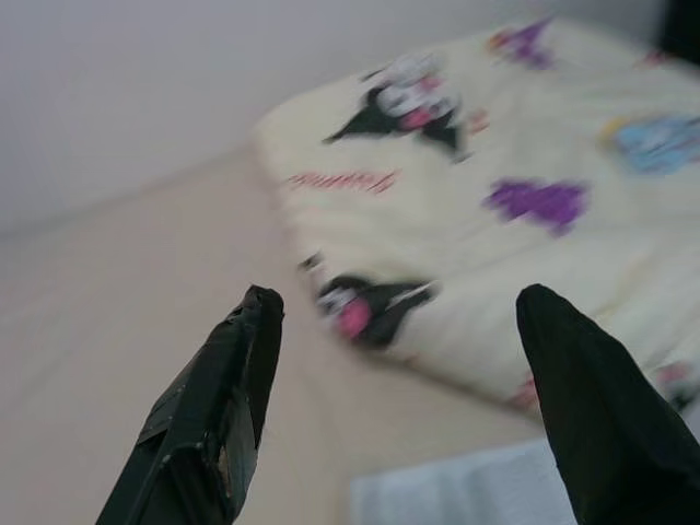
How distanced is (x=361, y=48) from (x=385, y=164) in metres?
0.326

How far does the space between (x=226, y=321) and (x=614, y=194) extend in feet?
1.703

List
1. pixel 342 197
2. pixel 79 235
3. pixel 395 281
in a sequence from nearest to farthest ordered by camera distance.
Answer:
pixel 395 281, pixel 342 197, pixel 79 235

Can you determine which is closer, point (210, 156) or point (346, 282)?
point (346, 282)

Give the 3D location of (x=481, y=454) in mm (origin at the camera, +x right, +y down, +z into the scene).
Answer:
(112, 166, 382)

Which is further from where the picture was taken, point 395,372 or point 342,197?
point 342,197

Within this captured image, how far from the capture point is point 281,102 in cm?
82.8

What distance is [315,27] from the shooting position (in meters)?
0.780

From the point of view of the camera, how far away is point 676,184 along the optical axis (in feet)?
1.591

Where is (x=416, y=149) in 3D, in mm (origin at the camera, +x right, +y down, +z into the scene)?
(92, -162, 639)

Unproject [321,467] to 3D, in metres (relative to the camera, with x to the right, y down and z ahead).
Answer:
(-0.029, 0.190, 0.410)

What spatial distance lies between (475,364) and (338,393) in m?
0.153

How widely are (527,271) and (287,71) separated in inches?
24.69

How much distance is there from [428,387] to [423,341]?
78mm

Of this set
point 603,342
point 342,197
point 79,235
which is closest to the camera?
point 603,342

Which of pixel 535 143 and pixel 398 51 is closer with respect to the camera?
pixel 535 143

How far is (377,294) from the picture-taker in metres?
0.436

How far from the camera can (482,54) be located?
756 mm

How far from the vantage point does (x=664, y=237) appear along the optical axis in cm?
34.3

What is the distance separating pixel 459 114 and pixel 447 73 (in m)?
0.102

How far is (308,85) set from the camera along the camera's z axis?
2.720 ft

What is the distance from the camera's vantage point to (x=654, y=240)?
0.344 meters

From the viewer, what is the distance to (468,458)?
0.382m
